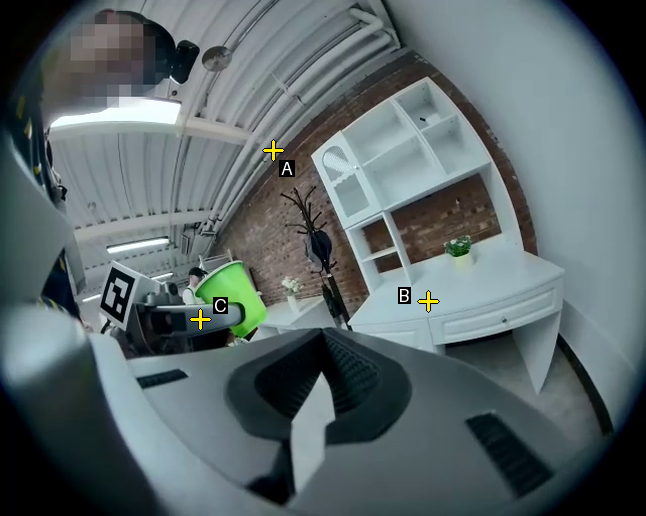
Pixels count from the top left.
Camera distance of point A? Approx. 1.57 m
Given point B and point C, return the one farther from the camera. Point B
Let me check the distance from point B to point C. Approx. 0.82 m
